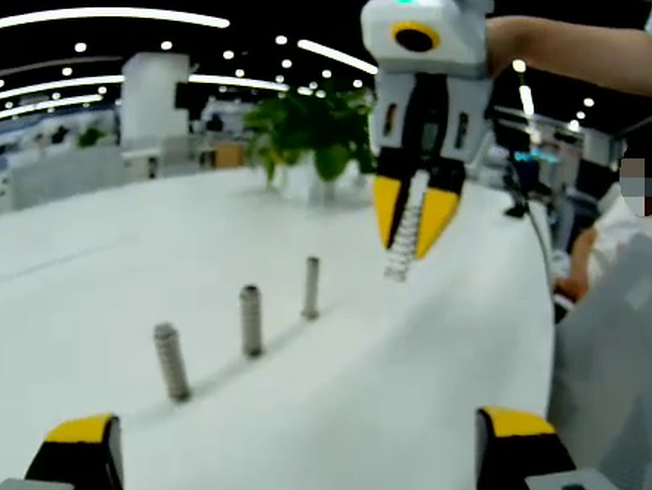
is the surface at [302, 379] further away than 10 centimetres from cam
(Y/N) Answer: Y.
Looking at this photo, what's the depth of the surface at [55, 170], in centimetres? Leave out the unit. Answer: 73.4
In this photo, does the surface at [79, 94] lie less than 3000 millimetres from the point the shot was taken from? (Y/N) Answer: N.
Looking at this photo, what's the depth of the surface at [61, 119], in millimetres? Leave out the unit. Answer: 3554
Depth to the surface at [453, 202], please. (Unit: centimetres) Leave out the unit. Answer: 18.4
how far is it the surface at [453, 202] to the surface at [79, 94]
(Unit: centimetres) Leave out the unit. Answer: 633.1
